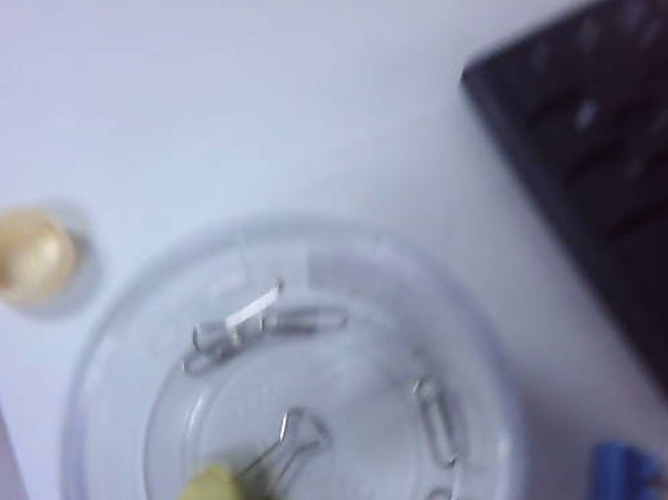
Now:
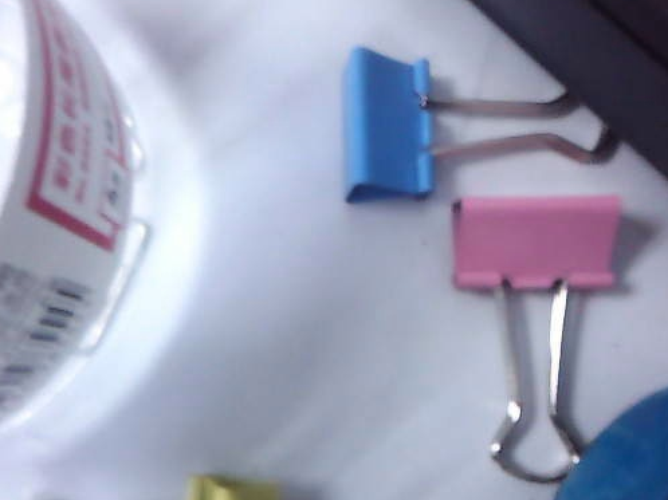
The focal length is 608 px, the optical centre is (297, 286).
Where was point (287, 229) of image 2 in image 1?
out of view
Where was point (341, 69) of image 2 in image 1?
[594, 440]
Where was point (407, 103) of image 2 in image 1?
[640, 483]
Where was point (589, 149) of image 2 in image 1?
out of view
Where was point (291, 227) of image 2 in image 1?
out of view
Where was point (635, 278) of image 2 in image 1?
out of view
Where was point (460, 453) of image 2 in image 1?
out of view
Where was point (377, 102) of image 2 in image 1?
[625, 481]
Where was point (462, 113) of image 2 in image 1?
out of view
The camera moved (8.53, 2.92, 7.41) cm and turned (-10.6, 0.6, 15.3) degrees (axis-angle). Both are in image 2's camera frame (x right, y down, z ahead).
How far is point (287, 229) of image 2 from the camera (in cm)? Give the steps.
Match in image 1: out of view, so can't triangulate
Estimated depth ≈ 11.5 cm
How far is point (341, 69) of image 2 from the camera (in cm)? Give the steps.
Match in image 1: (594, 440)
Lens distortion: small
With the camera's turn undone = (594, 440) rotated by (10.6, -0.6, -15.3) degrees = (596, 245)
Shift in x = 596 - 341 = 255 px
Pixels from centre = 596 - 297 = 299 px
Depth = (focal length * move right - pixels from centre * move ahead) / shift = (608 * 8.53 - 299 * 7.41) / 255 = (5186.24 - 2215.59) / 255 = 2970.65 / 255 = 11.6 cm
